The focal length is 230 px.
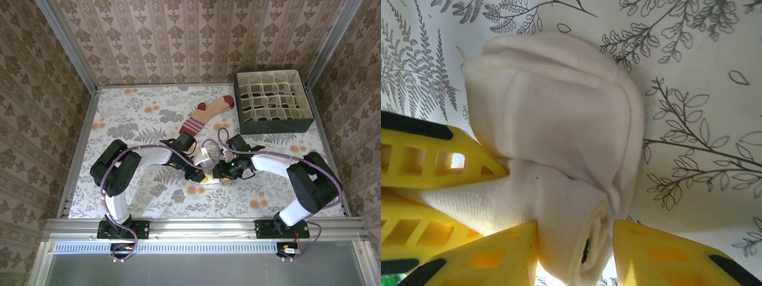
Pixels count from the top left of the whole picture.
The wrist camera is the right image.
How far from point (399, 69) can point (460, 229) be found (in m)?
0.165

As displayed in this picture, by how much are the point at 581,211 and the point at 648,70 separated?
0.053 metres

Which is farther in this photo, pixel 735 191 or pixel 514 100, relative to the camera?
pixel 514 100

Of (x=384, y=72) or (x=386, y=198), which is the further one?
(x=384, y=72)

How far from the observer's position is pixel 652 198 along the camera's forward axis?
3.54 inches

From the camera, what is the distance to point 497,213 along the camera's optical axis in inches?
3.50

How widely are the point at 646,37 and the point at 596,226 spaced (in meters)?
0.067

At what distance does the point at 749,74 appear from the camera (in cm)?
6.1

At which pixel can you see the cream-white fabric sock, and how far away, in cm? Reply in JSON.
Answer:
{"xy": [559, 119], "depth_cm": 9.1}

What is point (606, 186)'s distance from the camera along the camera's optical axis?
0.091m

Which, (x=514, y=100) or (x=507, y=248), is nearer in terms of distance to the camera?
(x=507, y=248)

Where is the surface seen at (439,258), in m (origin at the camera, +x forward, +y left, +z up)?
(0.064, 0.037, -0.032)

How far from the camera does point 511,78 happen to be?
0.310 feet

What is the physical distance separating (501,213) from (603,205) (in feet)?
0.128

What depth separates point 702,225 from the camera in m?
0.082

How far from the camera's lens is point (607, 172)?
90 mm

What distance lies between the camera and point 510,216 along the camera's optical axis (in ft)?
0.291

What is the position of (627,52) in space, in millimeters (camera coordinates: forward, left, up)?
(78, -18, 30)
